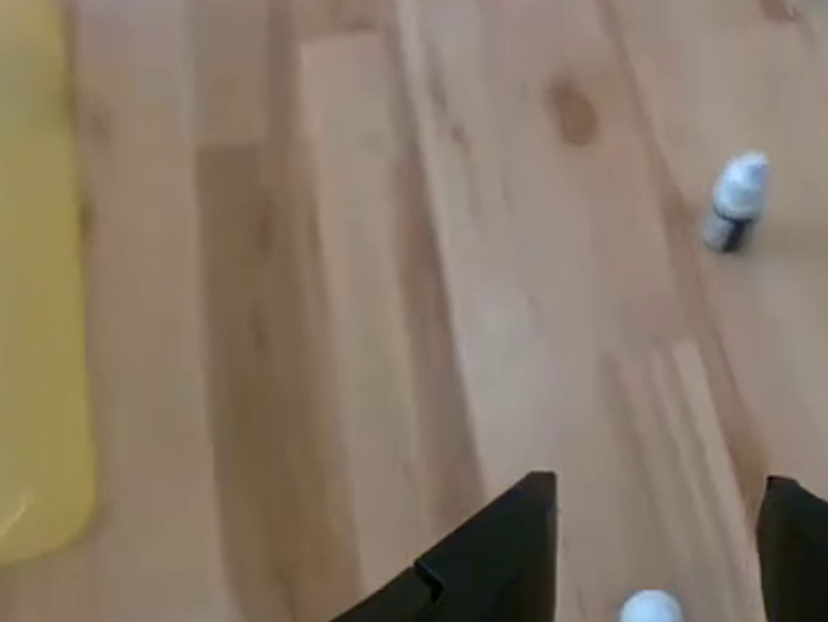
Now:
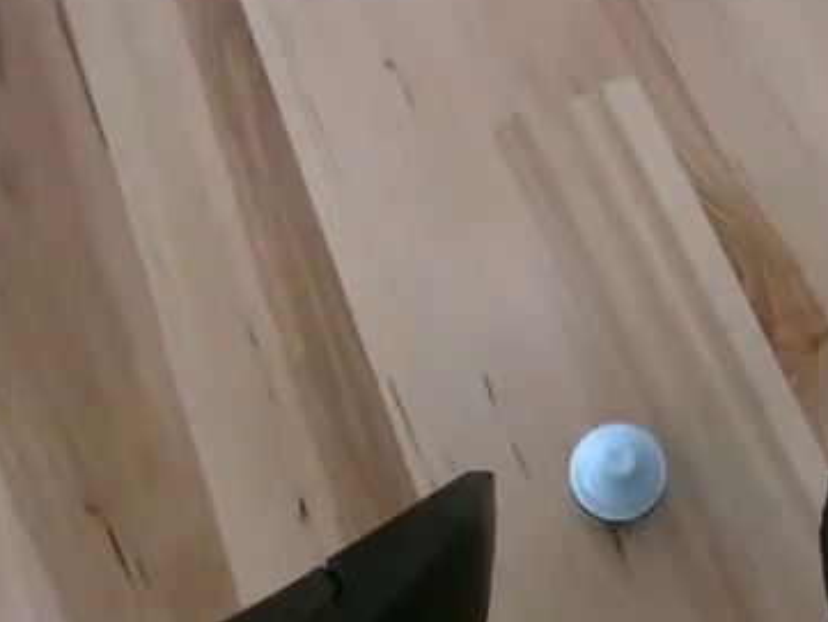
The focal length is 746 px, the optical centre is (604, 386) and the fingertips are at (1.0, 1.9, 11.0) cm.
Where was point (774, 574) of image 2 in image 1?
out of view
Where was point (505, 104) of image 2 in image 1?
[604, 345]
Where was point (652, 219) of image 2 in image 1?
[691, 444]
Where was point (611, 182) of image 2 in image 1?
[668, 414]
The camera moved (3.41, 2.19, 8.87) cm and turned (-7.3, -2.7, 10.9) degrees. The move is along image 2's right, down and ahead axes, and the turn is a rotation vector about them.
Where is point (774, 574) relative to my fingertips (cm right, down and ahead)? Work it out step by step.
In image 1: out of view, so can't triangulate
Depth ≈ 16.9 cm
Right of the camera = (x - centre x) · depth / focal length = (774 - 604) · 16.9 / 746 = 3.9 cm
Down from the camera = (y - centre y) · depth / focal length = (574 - 386) · 16.9 / 746 = 4.3 cm
From the fingertips = (right, down, depth) - fingertips = (3.9, 4.3, 16.9) - (1.0, 1.9, 11.0) = (2.9, 2.4, 5.9) cm
Between the fingers? no
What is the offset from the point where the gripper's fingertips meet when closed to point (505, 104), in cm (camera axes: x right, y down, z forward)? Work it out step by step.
In image 1: (604, 345)
Lens distortion: small
Corrected for the turn = (604, 345) rotated by (7.3, 2.7, -10.9) degrees = (622, 246)
Parallax in y = 246 - 104 = 142 px
Pixels from centre = 246 - 386 = -140 px
Depth = (focal length · move down - pixels from centre · move ahead) / parallax = (746 · 2.19 - (-140) · 8.87) / 142 = (1633.74 - (-1241.8)) / 142 = 2875.54 / 142 = 20.3 cm
Right of the camera = (x - centre x) · depth / focal length = (505 - 604) · 20.3 / 746 = -2.7 cm
Down from the camera = (y - centre y) · depth / focal length = (104 - 386) · 20.3 / 746 = -7.7 cm
From the fingertips = (right, down, depth) - fingertips = (-2.7, -7.7, 20.3) - (1.0, 1.9, 11.0) = (-3.7, -9.6, 9.3) cm
Between the fingers? no
